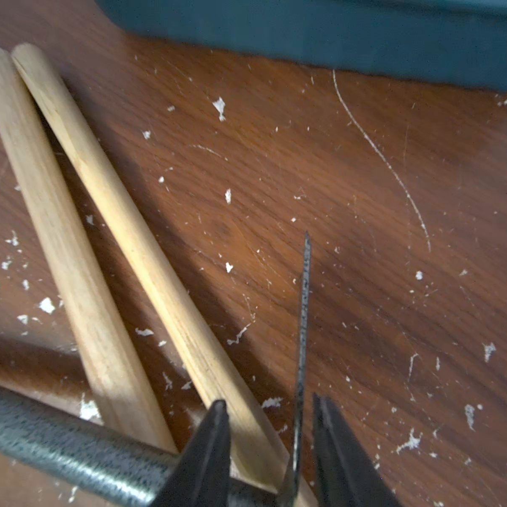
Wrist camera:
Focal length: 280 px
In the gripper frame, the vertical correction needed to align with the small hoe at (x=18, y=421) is 0.03m down.
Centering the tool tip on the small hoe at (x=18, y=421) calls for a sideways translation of 0.11m left.
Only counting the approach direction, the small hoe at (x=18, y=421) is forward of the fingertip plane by 0.02m.
